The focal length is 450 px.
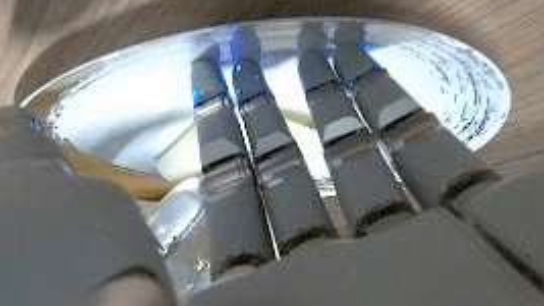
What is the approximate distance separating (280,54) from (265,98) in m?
0.023

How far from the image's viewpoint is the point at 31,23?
144 millimetres

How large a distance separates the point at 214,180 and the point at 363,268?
4.8 cm

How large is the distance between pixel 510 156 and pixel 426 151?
227 millimetres

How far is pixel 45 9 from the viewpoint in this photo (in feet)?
0.455

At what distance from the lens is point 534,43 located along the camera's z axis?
0.563 feet

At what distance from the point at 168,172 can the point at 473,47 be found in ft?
0.470

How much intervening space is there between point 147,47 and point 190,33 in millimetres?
17

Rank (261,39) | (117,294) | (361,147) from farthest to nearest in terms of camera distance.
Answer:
(261,39), (361,147), (117,294)

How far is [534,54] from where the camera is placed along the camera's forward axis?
0.178 meters

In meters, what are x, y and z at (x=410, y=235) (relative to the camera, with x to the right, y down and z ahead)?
(0.021, 0.011, 0.071)

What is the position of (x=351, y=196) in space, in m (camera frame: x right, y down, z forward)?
(0.016, 0.008, 0.097)

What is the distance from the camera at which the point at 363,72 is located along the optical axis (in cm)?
13.3

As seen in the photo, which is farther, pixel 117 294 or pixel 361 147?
pixel 361 147

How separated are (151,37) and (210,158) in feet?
0.191

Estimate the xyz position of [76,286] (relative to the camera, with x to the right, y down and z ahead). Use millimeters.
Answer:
(-23, 14, 52)

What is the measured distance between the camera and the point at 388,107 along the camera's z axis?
4.52 inches

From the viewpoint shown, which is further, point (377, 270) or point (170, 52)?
point (170, 52)

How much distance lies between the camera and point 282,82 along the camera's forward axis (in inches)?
6.47

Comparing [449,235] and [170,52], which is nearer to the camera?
[449,235]

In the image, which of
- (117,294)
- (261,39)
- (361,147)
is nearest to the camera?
(117,294)

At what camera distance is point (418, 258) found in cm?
6.8

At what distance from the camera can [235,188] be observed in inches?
4.08
